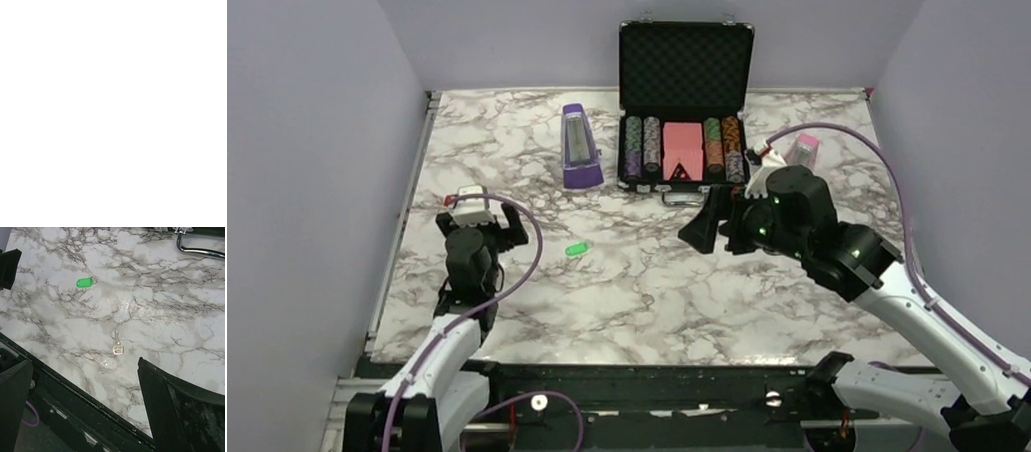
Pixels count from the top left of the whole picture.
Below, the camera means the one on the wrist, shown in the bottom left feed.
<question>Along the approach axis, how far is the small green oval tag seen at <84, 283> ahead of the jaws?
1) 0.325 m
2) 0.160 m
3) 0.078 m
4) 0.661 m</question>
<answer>1</answer>
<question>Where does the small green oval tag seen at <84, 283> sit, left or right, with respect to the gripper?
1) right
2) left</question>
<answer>2</answer>
